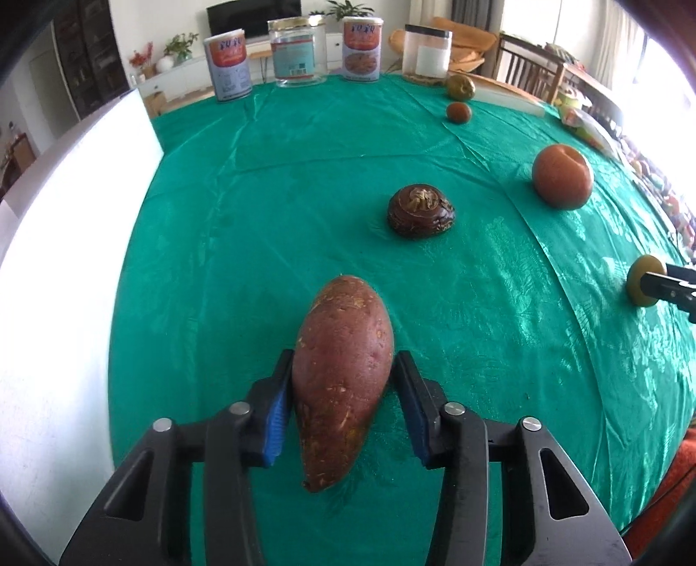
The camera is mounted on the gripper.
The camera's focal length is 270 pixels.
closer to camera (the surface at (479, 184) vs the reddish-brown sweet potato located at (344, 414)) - the reddish-brown sweet potato located at (344, 414)
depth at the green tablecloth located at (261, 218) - 17.6 centimetres
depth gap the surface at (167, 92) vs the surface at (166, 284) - 147.7 centimetres
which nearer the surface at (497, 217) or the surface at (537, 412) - the surface at (537, 412)
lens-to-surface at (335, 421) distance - 8.3 centimetres
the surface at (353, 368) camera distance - 9.2 centimetres
